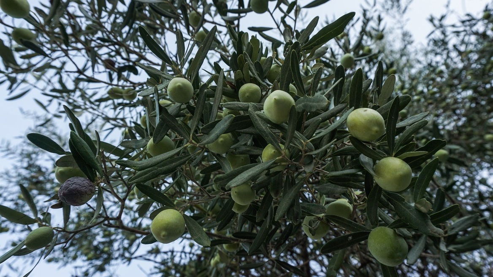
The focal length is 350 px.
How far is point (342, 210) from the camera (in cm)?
22.9
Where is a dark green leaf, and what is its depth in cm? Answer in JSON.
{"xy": [392, 123], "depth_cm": 18.2}
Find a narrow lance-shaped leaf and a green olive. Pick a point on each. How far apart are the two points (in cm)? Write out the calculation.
Narrow lance-shaped leaf: at (413, 215), depth: about 17.9 cm
Green olive: at (387, 246), depth: about 18.7 cm
Offset in the image plane: about 2.1 cm
Depth offset = 18.7 - 17.9 = 0.8 cm
Straight-line distance = sqrt(offset in the image plane^2 + depth offset^2) = sqrt(2.1^2 + 0.8^2) = 2.2 cm
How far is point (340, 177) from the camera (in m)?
0.19
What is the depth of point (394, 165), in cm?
16.6
